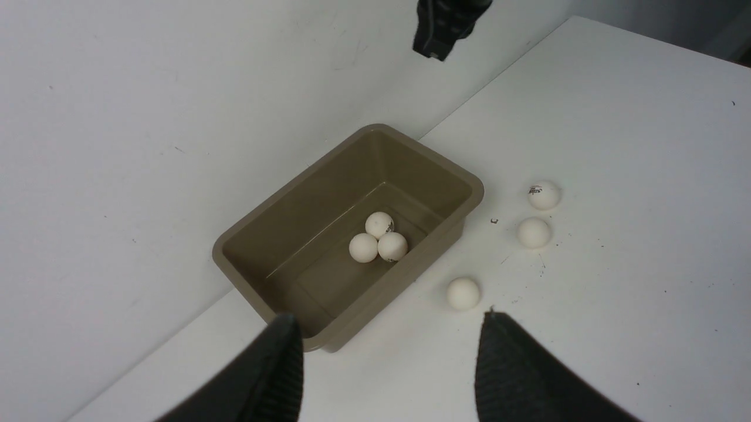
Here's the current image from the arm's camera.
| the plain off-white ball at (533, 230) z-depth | 65.5 centimetres. |
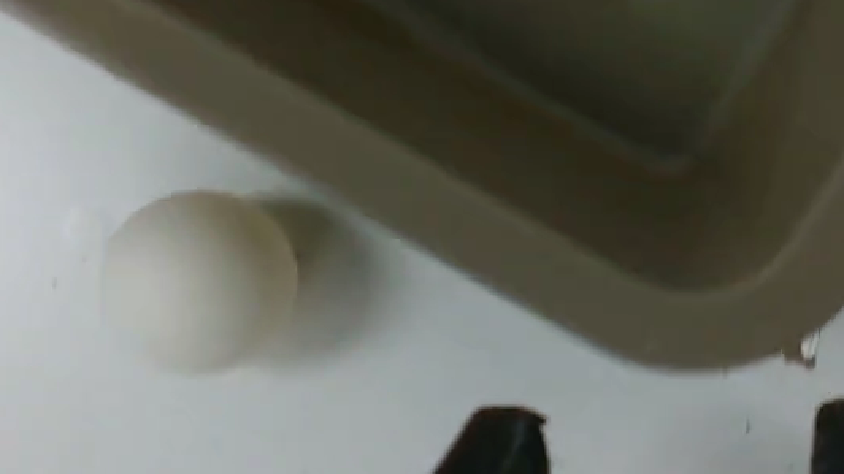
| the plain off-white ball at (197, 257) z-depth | 28.7 centimetres. |
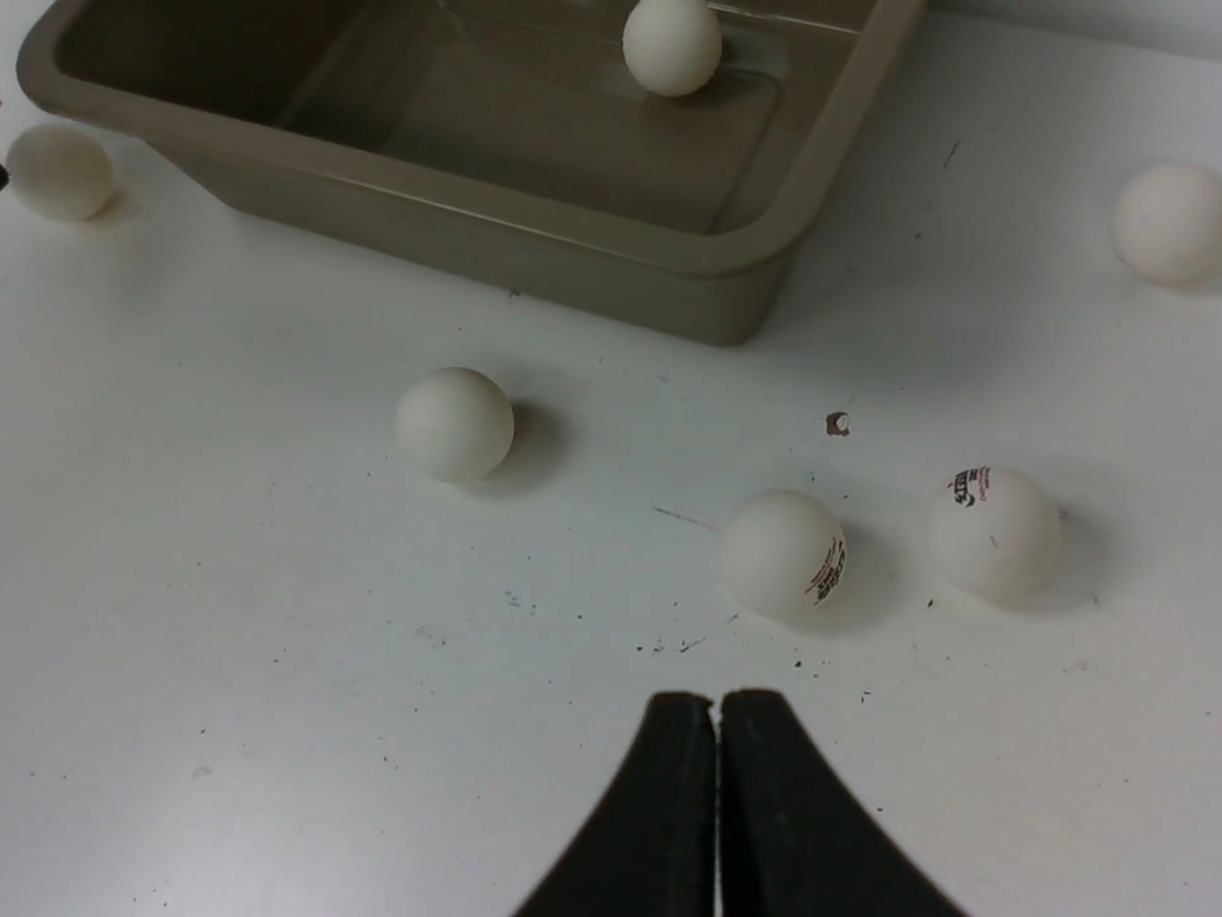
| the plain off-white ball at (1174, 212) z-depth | 38.4 centimetres. |
